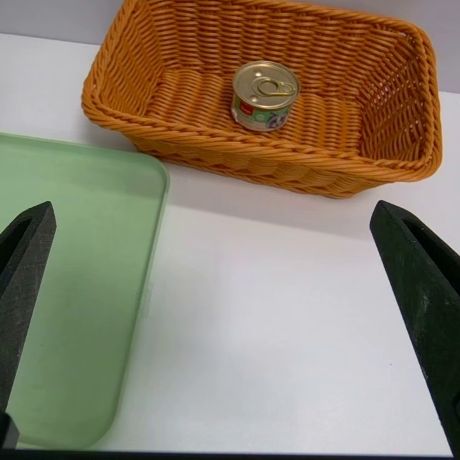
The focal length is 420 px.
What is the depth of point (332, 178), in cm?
35.6
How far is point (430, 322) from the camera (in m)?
0.088
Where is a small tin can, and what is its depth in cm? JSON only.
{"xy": [265, 95], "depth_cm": 40.6}
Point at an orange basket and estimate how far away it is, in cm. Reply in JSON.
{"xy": [421, 135], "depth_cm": 34.0}
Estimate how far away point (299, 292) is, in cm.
35.6
